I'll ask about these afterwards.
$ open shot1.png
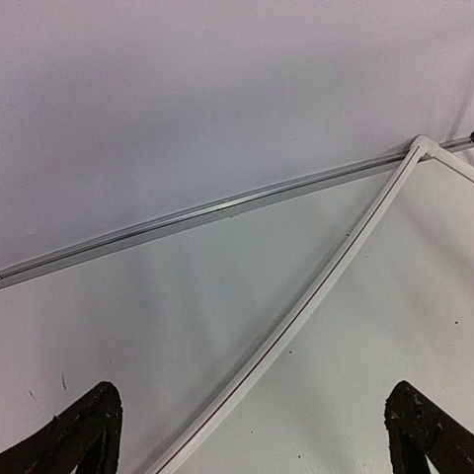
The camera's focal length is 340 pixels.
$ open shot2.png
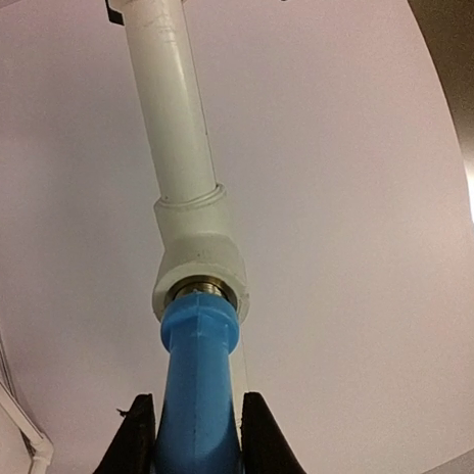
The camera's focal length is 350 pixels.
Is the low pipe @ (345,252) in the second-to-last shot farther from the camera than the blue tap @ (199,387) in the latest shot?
yes
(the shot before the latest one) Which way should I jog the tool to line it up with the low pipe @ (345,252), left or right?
right
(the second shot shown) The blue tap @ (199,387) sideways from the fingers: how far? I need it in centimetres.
left 0.2 centimetres
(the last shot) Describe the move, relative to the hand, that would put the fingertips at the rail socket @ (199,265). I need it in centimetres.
left 0.2 centimetres, up 2.0 centimetres, forward 4.7 centimetres
